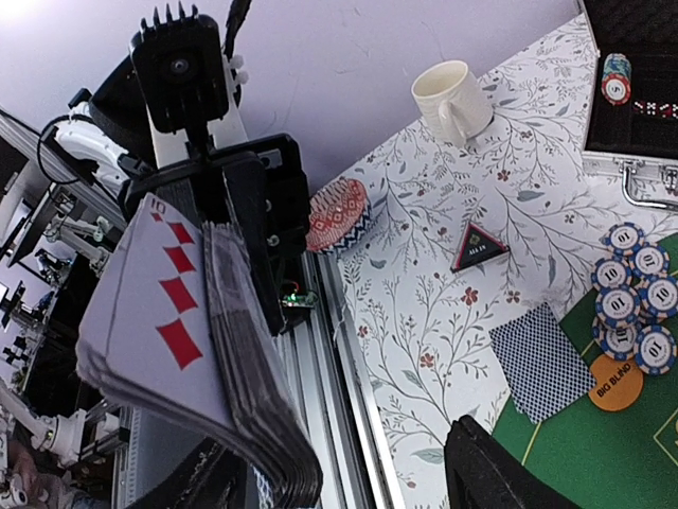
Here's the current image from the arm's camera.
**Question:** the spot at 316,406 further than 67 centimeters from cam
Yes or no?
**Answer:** no

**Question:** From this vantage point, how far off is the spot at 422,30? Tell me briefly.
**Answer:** 54.0 centimeters or so.

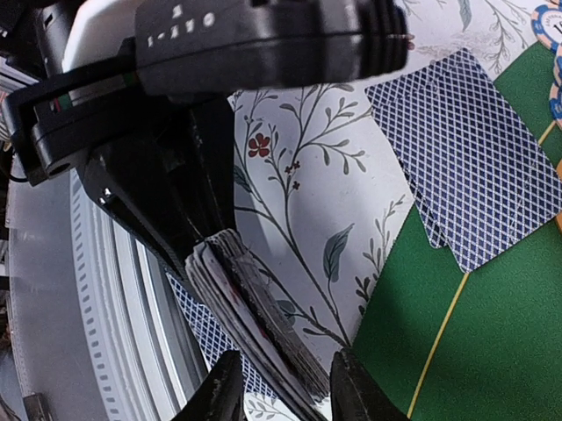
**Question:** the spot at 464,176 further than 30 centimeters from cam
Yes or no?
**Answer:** no

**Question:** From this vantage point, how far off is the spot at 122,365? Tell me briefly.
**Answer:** 19.9 centimeters or so.

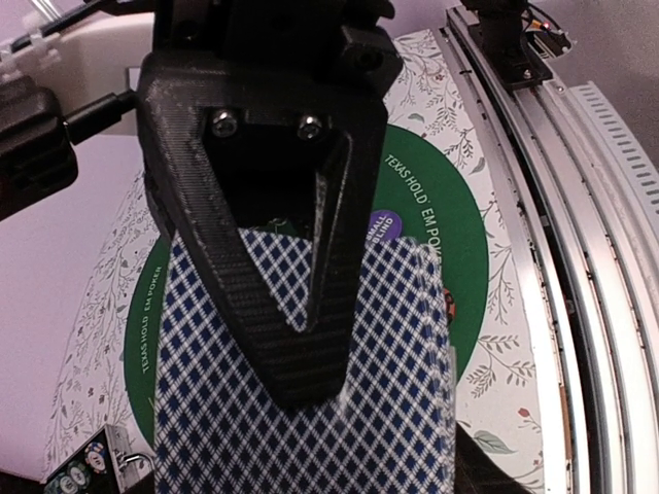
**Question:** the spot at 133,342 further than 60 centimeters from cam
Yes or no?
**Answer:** no

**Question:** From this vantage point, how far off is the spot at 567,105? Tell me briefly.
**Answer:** 31.6 centimeters or so.

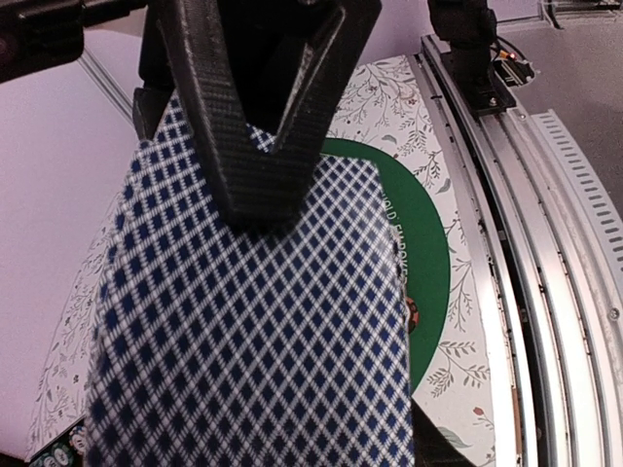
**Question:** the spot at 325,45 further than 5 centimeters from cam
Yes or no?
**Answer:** yes

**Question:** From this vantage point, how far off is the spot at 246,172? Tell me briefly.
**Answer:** 6.3 centimeters or so.

